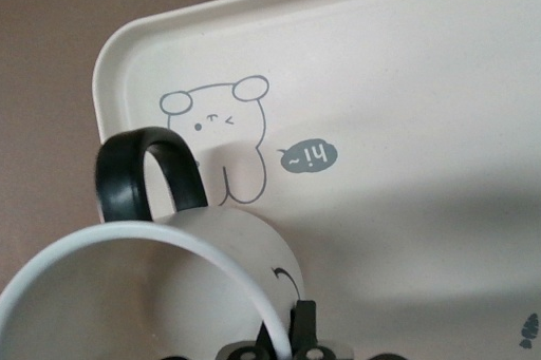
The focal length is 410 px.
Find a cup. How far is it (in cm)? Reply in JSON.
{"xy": [132, 291], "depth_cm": 18.3}
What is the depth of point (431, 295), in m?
0.195
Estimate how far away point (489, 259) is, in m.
0.189
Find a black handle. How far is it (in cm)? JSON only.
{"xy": [118, 175], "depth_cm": 13.4}
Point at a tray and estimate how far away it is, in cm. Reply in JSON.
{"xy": [431, 115], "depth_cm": 18.9}
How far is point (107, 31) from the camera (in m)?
0.217
